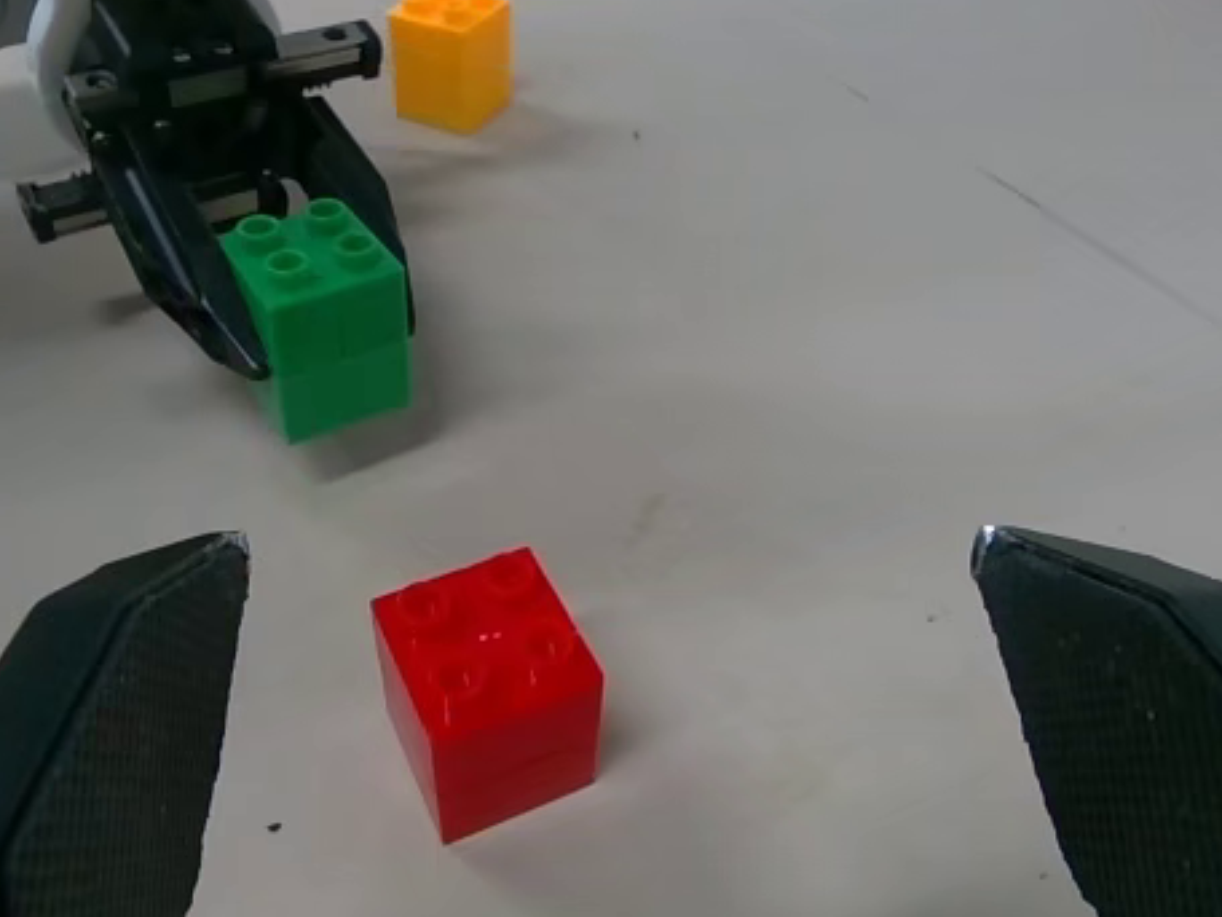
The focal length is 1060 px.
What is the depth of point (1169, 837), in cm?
7.3
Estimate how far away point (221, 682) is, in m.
0.093
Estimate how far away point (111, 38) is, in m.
0.244
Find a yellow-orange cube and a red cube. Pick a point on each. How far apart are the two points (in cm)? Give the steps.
Yellow-orange cube: at (451, 28), depth ~ 34.0 cm
Red cube: at (491, 677), depth ~ 17.4 cm
Gap in the image plane ~ 17.4 cm
Depth gap = 34.0 - 17.4 = 16.6 cm
Distance = sqrt(gap in the image plane**2 + depth gap**2) = sqrt(17.4**2 + 16.6**2) = 24.0 cm
